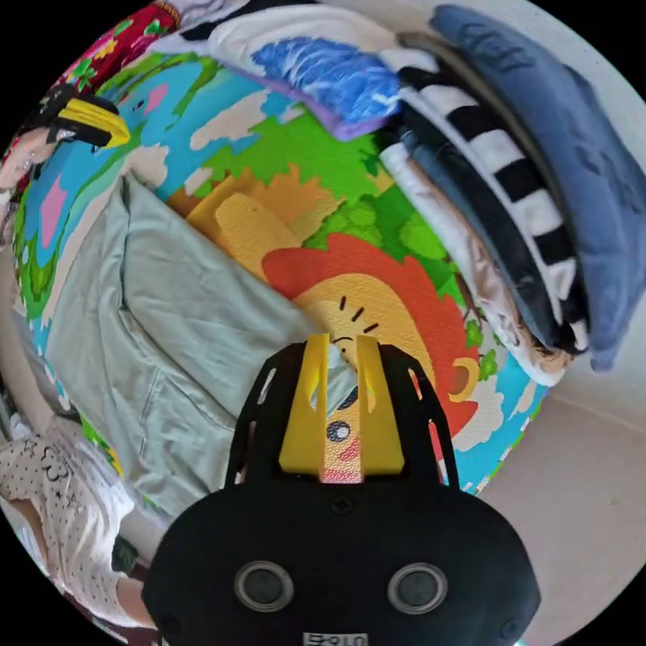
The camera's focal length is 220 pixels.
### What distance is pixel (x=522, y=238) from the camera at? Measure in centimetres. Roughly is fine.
15 centimetres

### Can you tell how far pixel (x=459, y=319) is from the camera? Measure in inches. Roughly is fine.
11 inches

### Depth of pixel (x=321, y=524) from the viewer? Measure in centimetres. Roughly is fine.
4 centimetres

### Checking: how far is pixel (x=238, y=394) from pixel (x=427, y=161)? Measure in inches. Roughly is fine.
15 inches

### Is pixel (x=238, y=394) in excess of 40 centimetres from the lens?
no

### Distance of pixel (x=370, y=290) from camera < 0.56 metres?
yes

